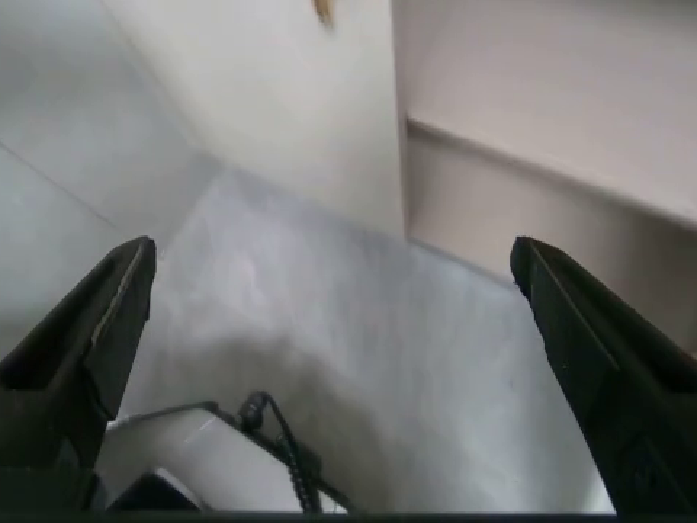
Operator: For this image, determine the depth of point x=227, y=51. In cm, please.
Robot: roughly 45.8 cm
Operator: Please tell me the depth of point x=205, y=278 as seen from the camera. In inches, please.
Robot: roughly 35.9 in
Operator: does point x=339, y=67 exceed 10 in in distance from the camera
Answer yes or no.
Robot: yes
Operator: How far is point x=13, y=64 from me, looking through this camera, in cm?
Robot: roughly 50.9 cm
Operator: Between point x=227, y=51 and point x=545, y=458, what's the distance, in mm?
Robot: roughly 702 mm
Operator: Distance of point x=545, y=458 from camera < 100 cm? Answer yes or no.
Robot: yes
